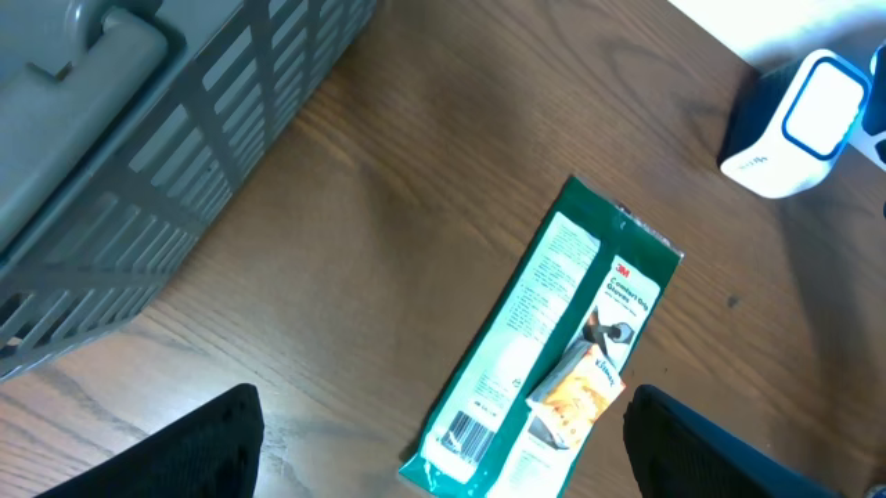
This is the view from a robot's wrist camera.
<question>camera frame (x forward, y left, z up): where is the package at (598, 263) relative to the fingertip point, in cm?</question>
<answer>[32.0, -14.1, 2.1]</answer>
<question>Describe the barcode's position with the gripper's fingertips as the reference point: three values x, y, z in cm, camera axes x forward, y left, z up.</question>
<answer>[26.4, -1.6, -12.0]</answer>
